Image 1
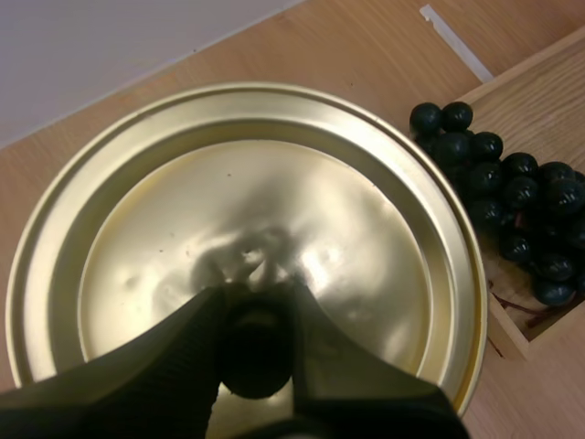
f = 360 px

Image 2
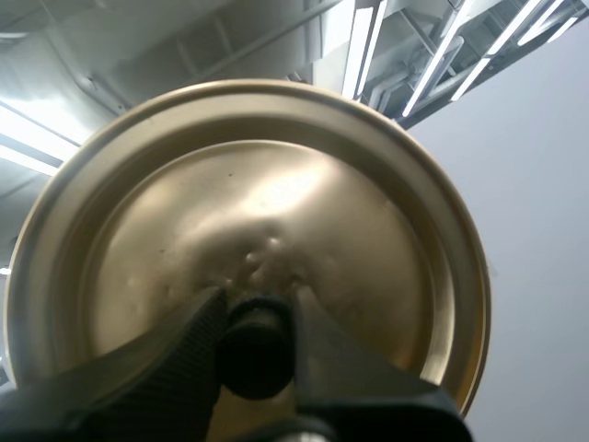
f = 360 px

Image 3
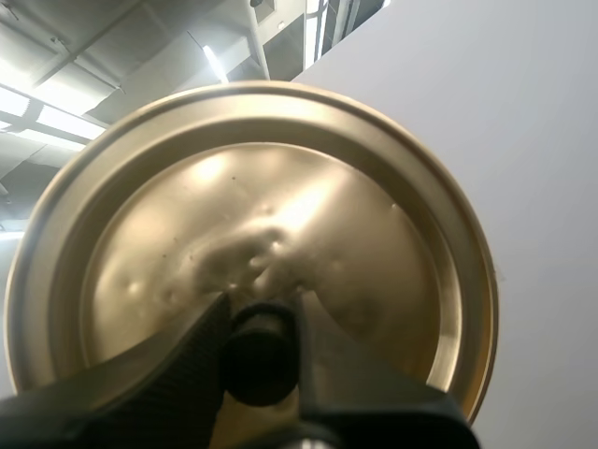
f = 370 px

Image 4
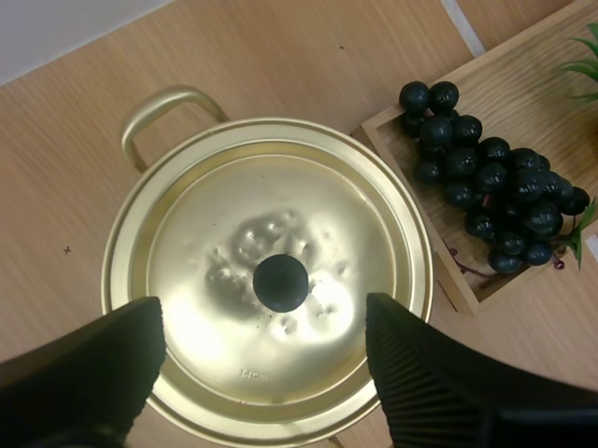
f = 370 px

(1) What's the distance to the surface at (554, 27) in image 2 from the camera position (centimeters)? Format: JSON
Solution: {"estimate_cm": 304.0}
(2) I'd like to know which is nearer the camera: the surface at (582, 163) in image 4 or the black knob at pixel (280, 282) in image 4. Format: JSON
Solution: {"estimate": "black knob at pixel (280, 282) in image 4"}
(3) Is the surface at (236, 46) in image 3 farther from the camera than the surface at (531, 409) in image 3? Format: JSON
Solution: {"estimate": true}
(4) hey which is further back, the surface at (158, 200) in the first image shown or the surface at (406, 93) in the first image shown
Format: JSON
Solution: {"estimate": "surface at (406, 93) in the first image shown"}
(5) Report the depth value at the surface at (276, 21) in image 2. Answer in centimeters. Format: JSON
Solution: {"estimate_cm": 186.5}
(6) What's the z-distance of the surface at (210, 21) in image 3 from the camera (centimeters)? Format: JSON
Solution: {"estimate_cm": 230.8}
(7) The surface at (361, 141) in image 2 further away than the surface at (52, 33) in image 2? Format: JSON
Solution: {"estimate": false}
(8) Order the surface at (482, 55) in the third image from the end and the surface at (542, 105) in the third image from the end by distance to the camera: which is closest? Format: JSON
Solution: {"estimate": "surface at (542, 105) in the third image from the end"}
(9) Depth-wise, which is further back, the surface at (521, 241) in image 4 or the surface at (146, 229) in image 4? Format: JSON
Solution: {"estimate": "surface at (521, 241) in image 4"}
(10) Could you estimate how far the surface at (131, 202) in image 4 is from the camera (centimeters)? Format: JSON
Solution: {"estimate_cm": 17.6}
